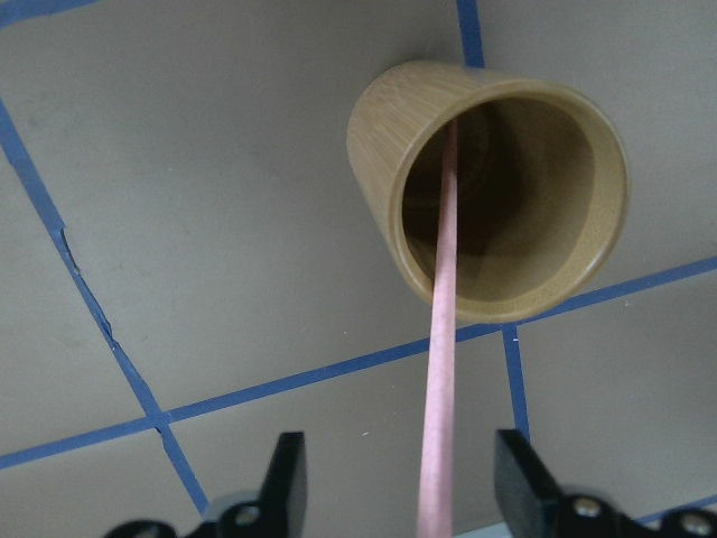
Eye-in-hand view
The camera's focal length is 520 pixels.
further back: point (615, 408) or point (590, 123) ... Point (615, 408).
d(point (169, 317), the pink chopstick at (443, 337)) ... 0.204 metres.
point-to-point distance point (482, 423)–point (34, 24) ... 0.358 metres.
